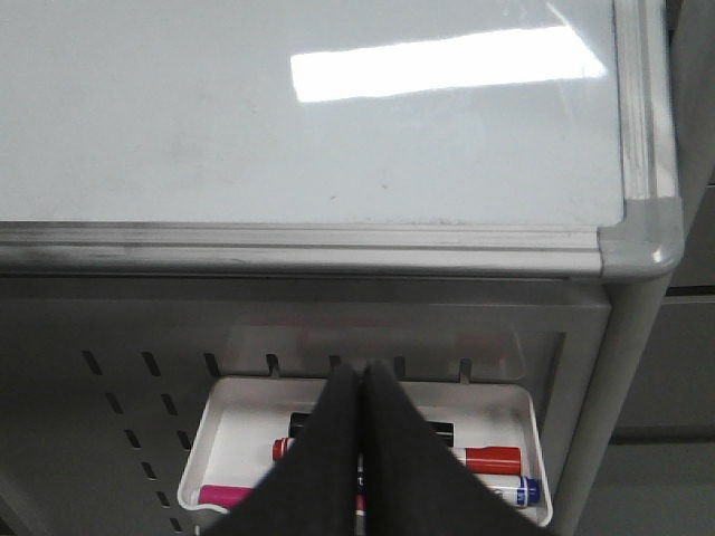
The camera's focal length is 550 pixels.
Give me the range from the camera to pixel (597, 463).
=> Estimated at 35.9 cm.
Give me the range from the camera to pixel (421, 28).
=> Estimated at 24.1 cm.
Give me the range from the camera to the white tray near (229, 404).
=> Estimated at 35.9 cm.
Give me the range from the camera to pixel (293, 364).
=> Estimated at 34.9 cm.
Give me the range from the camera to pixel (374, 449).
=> Estimated at 8.4 cm.
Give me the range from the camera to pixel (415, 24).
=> Estimated at 24.1 cm.
